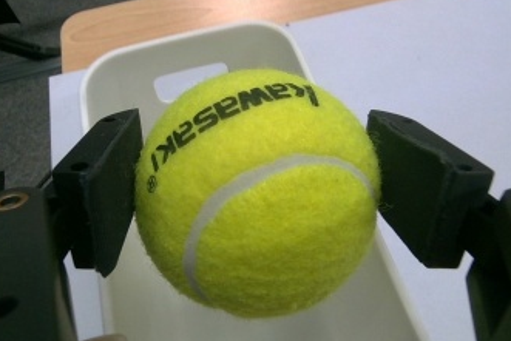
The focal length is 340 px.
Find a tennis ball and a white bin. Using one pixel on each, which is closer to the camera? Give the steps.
Tennis ball: pixel (257, 170), depth ≈ 6.0 cm
White bin: pixel (385, 320), depth ≈ 11.6 cm
Compare the depths: 6.0 < 11.6
Closer: tennis ball
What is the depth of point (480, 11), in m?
0.284
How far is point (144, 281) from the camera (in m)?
0.170
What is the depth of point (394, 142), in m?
0.091
